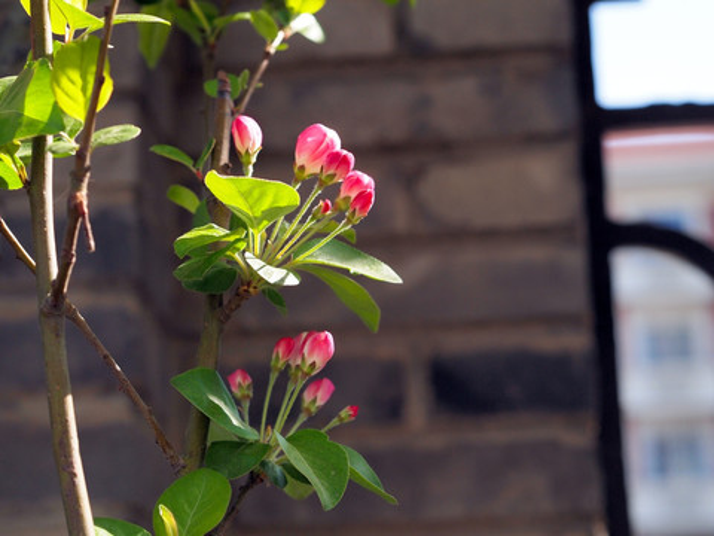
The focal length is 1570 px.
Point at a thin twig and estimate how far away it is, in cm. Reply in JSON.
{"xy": [261, 70], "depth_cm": 87.9}
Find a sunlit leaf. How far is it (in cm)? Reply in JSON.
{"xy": [79, 76], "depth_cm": 70.7}
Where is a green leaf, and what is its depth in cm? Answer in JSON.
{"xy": [348, 261], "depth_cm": 77.0}
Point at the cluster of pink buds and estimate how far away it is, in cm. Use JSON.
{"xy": [301, 371], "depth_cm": 79.5}
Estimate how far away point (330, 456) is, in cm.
72.9
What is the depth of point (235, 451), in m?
0.739
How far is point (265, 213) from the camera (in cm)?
73.5
